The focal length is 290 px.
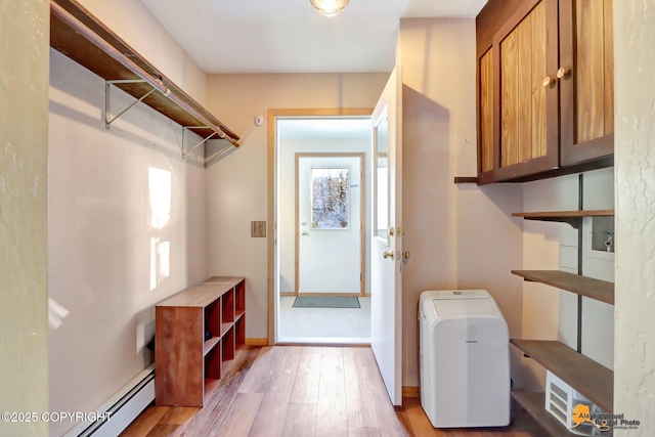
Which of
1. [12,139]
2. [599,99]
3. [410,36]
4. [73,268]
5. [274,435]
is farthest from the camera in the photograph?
[410,36]

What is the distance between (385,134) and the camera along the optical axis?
2039 mm

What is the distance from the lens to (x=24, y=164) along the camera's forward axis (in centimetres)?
41

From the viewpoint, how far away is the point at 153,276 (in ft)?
5.89

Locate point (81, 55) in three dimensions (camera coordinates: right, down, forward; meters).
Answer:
(-1.01, -0.67, 1.19)

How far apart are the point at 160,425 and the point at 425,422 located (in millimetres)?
1457

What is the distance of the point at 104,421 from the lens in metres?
1.38

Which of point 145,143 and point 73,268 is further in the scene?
point 145,143

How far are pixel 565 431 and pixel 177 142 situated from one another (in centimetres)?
272

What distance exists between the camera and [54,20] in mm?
934

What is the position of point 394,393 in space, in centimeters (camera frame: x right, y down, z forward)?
(39, 102, 169)

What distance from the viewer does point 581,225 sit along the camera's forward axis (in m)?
1.36

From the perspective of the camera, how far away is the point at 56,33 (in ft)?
3.34

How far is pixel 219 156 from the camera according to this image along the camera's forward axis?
2553 millimetres

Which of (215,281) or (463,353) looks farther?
(215,281)

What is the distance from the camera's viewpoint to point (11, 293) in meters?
0.40

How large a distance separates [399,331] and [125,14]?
232 centimetres

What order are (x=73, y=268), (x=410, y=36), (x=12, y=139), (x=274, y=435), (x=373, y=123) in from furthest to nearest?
(x=373, y=123)
(x=410, y=36)
(x=274, y=435)
(x=73, y=268)
(x=12, y=139)

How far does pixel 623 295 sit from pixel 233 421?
6.01ft

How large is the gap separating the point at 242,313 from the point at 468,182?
79.7 inches

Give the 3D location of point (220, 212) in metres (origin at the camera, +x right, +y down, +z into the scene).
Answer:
(-0.95, -0.05, 2.57)

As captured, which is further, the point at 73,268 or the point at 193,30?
the point at 193,30

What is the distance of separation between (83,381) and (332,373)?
145 cm
